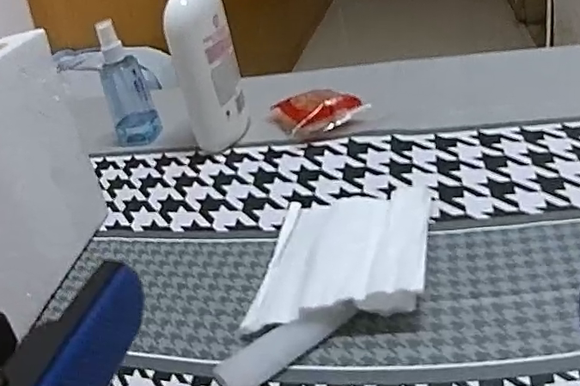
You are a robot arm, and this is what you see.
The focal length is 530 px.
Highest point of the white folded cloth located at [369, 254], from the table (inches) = 1.2
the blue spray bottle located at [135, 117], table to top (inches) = 4.4
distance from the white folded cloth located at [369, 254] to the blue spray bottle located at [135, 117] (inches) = 12.6
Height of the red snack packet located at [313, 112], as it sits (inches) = 1.1
